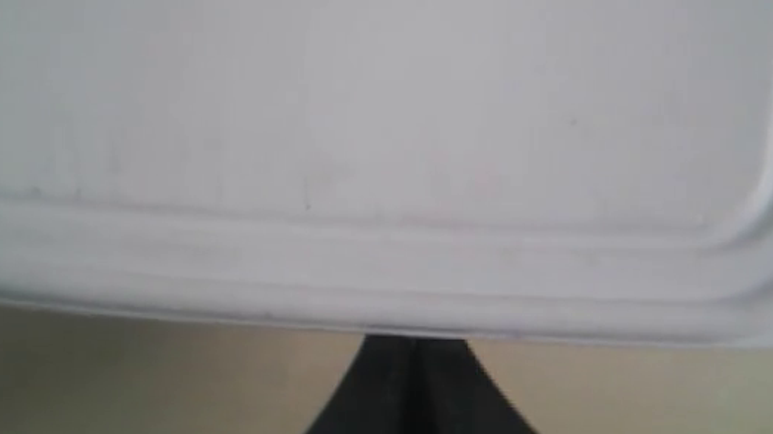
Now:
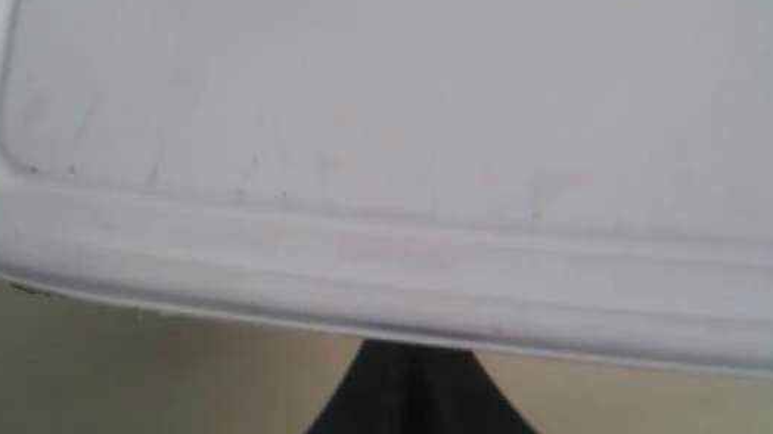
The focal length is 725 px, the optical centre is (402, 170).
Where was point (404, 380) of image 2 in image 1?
on the gripper
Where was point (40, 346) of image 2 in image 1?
out of view
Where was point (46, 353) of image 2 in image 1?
out of view
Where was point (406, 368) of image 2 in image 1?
on the gripper
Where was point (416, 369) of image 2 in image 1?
on the gripper
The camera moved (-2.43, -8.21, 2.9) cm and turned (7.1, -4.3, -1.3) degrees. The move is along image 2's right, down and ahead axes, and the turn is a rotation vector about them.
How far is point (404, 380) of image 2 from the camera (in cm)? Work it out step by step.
In image 1: it moves with the camera, so can't triangulate
Depth ≈ 9.6 cm
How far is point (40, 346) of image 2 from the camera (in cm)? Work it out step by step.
In image 1: out of view, so can't triangulate
Depth ≈ 18.5 cm
